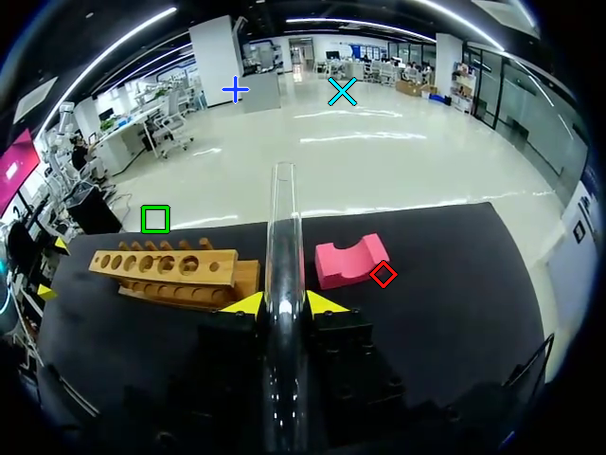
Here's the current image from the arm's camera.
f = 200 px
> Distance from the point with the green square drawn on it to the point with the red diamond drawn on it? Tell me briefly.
About 1.91 meters.
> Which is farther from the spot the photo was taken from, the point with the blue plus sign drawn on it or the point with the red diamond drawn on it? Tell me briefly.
the point with the blue plus sign drawn on it
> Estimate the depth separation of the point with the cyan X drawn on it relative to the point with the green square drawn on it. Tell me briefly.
The point with the cyan X drawn on it sits 2.42 meters further back.
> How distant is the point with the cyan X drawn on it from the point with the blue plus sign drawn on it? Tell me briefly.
roughly 2.55 meters
